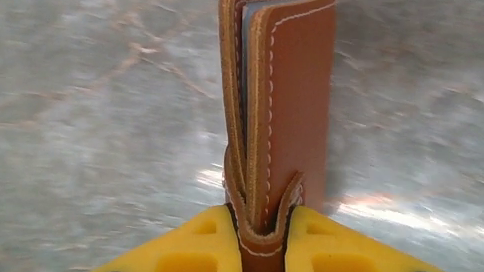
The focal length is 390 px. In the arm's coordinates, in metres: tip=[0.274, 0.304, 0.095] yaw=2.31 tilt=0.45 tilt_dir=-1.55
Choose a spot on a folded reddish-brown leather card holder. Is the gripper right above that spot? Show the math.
Folded reddish-brown leather card holder: at (292, 105)
Where the gripper would land: (330, 137)
Offset right in the picture: about 0.005 m, after correcting for the viewing angle (in raw pixels, the point is left of the landing spot)
Offset up in the picture: about 0.029 m
Picture right, in the arm's axes = (cos(yaw), sin(yaw)) = (cos(2.31), sin(2.31)) = (-0.674, 0.739)
Picture up, in the arm's axes = (-sin(yaw), cos(yaw)) = (-0.739, -0.674)
Move = offset right * picture right + offset up * picture up = 0.005 * (-0.674, 0.739) + 0.029 * (-0.739, -0.674) = (-0.025, -0.016) m
Goal = tip + move = (0.274, 0.304) + (-0.025, -0.016) = (0.249, 0.288) m
Length of the move = sqrt((-0.025)^2 + (-0.016)^2) = 0.030 m
Lined up (within 0.02 m)? 0.030 >= 0.02, so no
